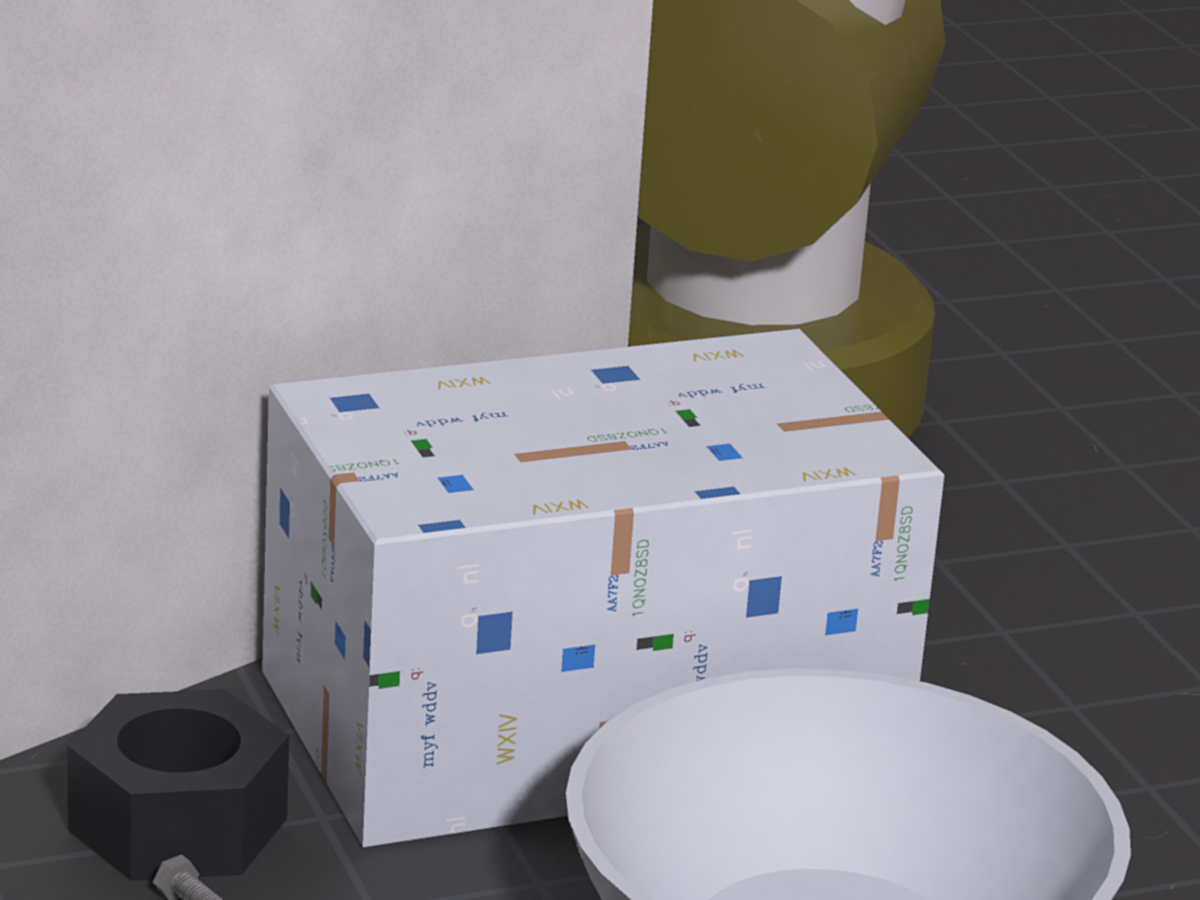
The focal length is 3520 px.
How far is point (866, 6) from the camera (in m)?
0.838
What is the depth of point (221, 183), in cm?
71.9
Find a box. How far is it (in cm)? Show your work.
Position in the image: (571, 559)
Opposite edges: (264, 621), (934, 551)
Span in the image = sqrt((934 - 264)**2 + (621 - 551)**2) = 674 px
Real span ~ 14.6 cm
Depth = focal length * real span / span in the image = 3520 * 14.6 / 674 = 76.2 cm
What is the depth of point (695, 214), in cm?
84.9
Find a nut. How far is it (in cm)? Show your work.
Position in the image: (178, 782)
Opposite edges: (68, 789), (287, 780)
Span in the image = sqrt((287 - 68)**2 + (789 - 780)**2) = 219 px
Real span ~ 4.4 cm
Depth = focal length * real span / span in the image = 3520 * 4.4 / 219 = 70.7 cm
